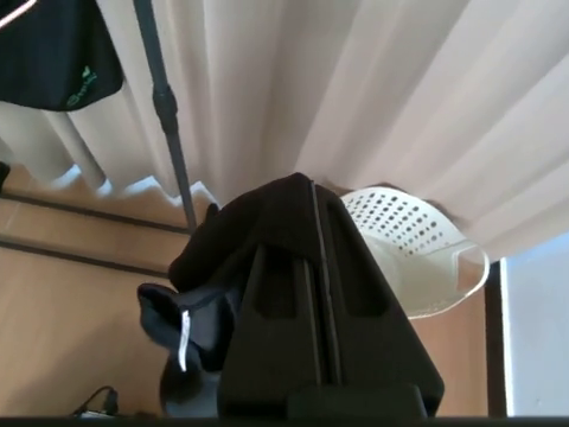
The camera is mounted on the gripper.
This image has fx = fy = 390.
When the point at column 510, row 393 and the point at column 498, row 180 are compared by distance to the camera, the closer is the point at column 498, row 180.
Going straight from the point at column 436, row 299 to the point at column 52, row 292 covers 115.8 cm.
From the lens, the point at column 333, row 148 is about 95.0 cm away.
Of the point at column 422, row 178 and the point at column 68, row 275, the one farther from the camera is the point at column 68, row 275.
